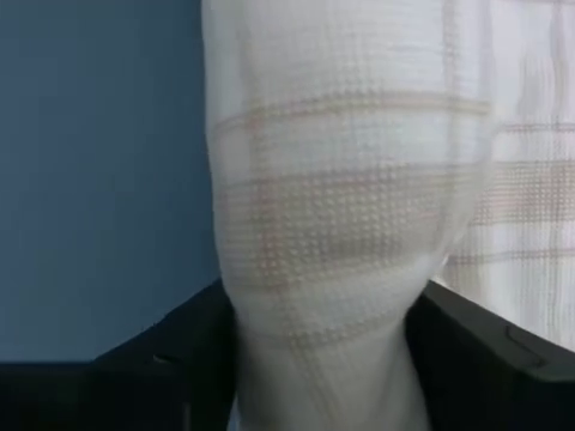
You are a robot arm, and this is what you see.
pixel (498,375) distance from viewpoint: 63mm
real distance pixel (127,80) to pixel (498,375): 108mm
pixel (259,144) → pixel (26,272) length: 81mm
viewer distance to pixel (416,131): 76mm
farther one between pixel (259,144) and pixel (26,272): Pixel (26,272)
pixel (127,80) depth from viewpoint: 104mm
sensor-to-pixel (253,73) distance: 74mm
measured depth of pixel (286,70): 72mm
